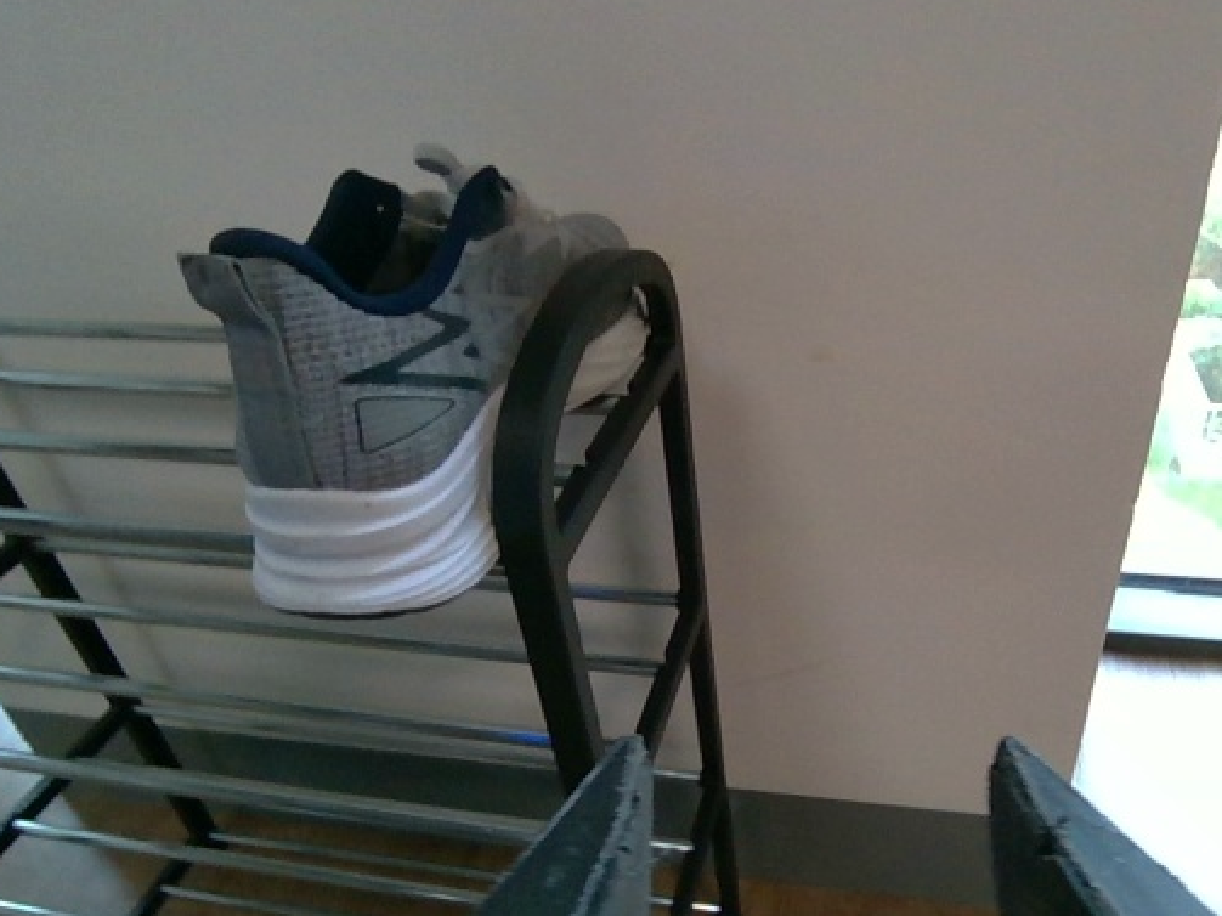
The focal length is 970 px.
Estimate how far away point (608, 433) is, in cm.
40.3
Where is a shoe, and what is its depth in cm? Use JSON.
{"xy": [377, 331], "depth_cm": 28.0}
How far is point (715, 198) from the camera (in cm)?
48.0
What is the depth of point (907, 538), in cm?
58.8
